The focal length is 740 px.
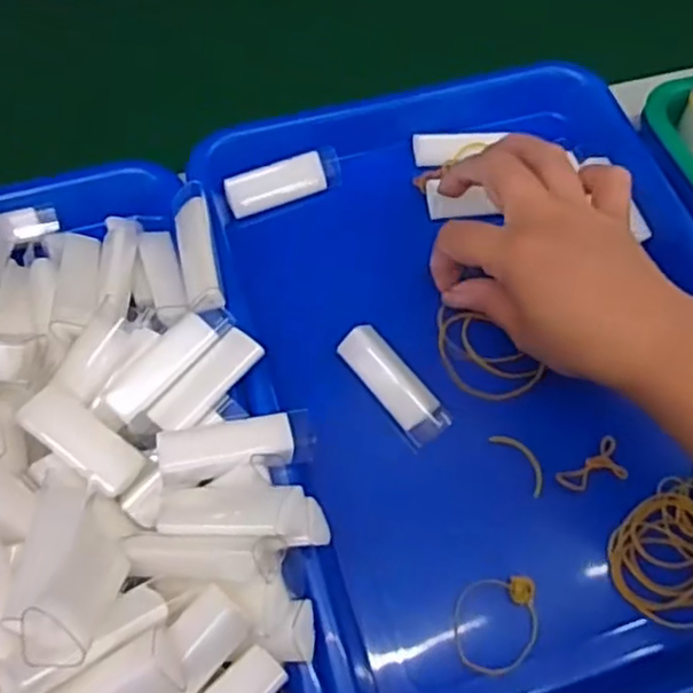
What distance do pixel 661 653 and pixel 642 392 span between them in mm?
112

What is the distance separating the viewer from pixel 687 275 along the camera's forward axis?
1.295 ft

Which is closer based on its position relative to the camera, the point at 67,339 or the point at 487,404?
the point at 67,339

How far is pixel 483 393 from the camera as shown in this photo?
0.371 metres

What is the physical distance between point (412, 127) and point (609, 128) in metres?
0.113

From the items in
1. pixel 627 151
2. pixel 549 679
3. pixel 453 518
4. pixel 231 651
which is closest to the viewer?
pixel 231 651

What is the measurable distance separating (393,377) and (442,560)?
0.288 ft

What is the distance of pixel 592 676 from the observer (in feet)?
1.029

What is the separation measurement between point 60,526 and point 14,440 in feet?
0.157

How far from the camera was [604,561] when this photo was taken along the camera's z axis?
0.336 m

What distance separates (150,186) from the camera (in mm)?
391

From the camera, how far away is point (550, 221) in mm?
340

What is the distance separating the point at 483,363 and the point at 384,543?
0.104 metres

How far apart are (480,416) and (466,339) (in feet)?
0.135

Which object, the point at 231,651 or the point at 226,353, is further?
the point at 226,353

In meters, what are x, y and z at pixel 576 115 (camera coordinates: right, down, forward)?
(0.134, -0.135, 0.435)

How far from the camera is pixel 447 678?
311 mm

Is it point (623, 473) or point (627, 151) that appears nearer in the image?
point (623, 473)

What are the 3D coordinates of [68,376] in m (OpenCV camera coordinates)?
(-0.123, 0.013, 0.326)

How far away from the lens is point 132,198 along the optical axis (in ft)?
1.288

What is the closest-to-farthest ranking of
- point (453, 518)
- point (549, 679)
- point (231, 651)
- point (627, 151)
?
point (231, 651) < point (549, 679) < point (453, 518) < point (627, 151)

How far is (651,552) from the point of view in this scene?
0.338 m

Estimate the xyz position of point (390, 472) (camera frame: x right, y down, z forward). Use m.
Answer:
(0.020, 0.059, 0.350)
